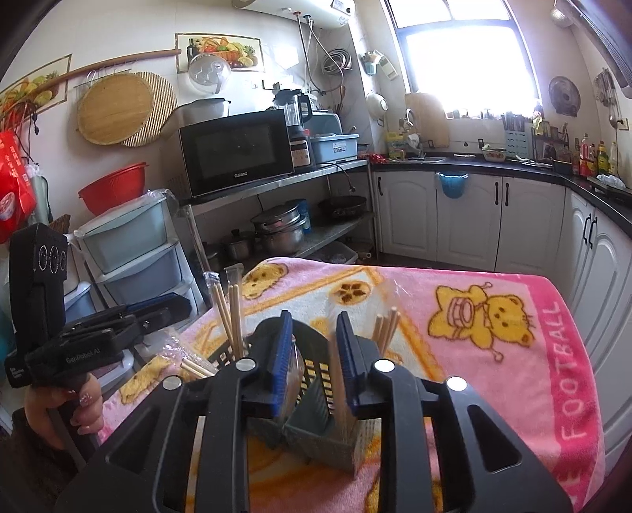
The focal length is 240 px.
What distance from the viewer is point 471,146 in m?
1.38

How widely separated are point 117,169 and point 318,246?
1034mm

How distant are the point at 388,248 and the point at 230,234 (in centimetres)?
106.6

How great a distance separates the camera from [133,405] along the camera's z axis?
27.9 cm

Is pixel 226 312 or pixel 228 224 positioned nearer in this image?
pixel 226 312

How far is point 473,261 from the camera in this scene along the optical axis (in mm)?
1273

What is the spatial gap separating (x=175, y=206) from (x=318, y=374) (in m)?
0.76

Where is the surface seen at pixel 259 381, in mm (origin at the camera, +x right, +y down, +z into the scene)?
(-19, 42, 74)

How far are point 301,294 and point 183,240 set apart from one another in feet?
2.16

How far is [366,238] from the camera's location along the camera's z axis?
164.7cm

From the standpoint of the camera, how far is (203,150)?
698 mm

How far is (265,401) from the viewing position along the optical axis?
6.6 cm

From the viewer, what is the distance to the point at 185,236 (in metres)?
0.91

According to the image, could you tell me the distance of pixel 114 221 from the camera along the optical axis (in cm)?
52.6

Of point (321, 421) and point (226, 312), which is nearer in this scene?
point (321, 421)

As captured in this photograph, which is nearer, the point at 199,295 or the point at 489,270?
the point at 199,295

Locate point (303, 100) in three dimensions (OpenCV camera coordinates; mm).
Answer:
(-50, -783, 1003)
